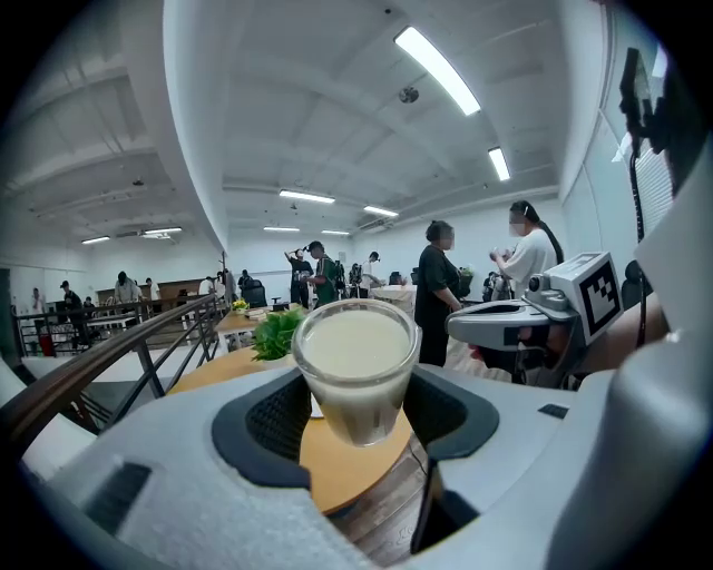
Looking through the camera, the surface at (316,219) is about 611 centimeters away.
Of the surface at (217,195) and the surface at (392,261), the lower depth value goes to the surface at (217,195).
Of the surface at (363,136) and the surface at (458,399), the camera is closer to the surface at (458,399).
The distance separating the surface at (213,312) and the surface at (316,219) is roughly 479 centimeters.
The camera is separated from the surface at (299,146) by 254 centimeters.
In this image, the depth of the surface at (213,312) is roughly 251 centimeters.
